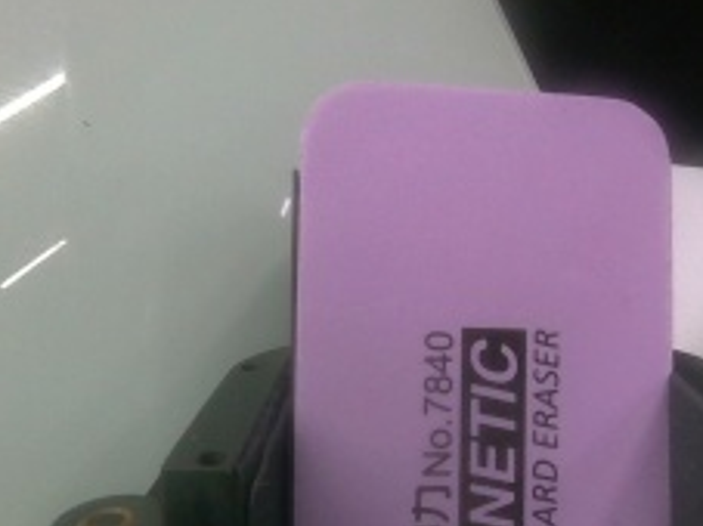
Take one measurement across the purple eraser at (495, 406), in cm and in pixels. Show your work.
Physical size ~ 4.3 cm
Edges: (295, 406), (664, 406)
Size in pixels = 664 - 295 = 369 px
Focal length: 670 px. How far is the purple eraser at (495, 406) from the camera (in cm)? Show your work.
Distance from the camera = focal length * physical size / size in pixels = 670 * 4.3 / 369 = 7.8 cm
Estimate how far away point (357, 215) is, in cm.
7.8
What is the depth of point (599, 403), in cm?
7.8
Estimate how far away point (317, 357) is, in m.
0.07
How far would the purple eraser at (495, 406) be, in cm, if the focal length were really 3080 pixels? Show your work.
Distance from the camera = focal length * physical size / size in pixels = 3080 * 4.3 / 369 = 35.9 cm
